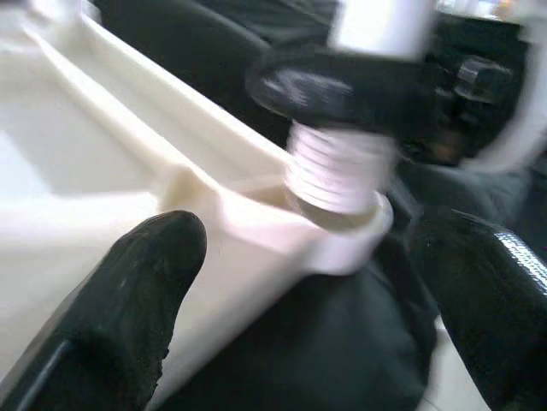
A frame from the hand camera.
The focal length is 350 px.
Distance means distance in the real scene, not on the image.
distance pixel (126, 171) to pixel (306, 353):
159 mm.
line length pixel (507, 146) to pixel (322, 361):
137 mm.
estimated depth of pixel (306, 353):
191 mm.
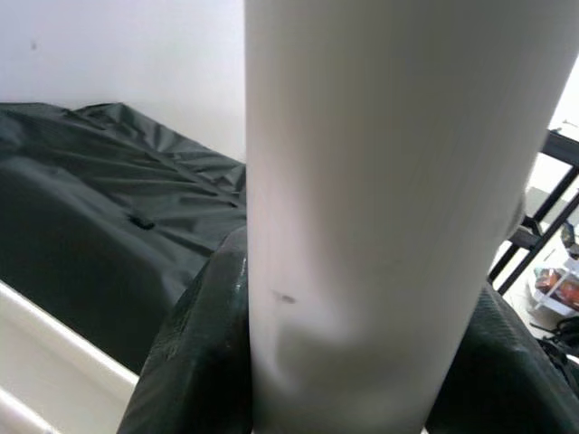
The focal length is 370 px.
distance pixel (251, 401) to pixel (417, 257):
36 mm.
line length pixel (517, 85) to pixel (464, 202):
16 mm.
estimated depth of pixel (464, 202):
52 mm.
